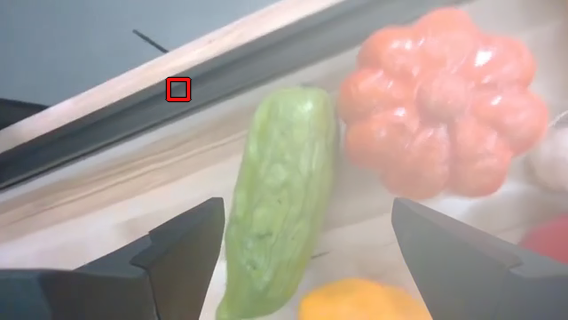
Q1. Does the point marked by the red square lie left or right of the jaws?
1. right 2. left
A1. 2.

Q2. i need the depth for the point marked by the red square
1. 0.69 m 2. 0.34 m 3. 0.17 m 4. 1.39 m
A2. 3.

